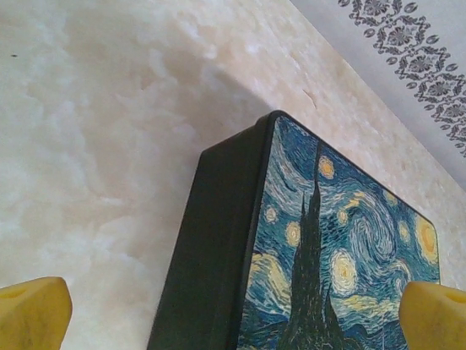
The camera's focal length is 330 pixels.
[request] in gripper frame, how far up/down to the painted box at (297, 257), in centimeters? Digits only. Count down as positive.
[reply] 6.1
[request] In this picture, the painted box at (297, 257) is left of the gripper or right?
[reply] right
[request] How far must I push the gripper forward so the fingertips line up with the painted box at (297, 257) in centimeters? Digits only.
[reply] 9.0
